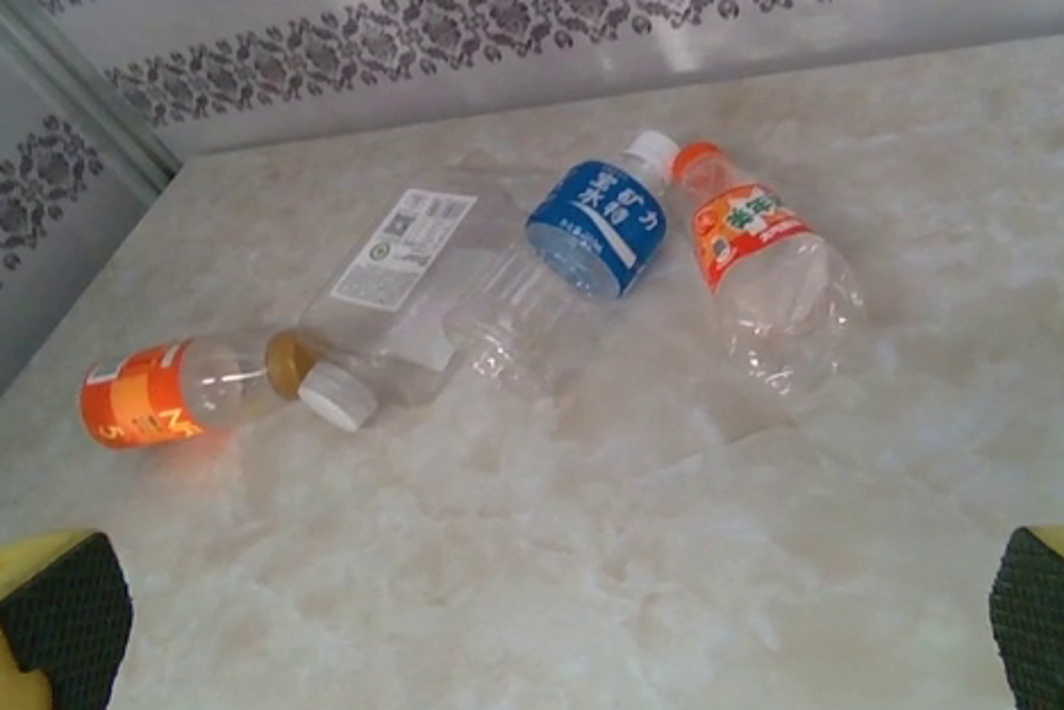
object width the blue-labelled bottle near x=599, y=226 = 6 centimeters
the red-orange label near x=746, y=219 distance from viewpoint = 40 centimeters
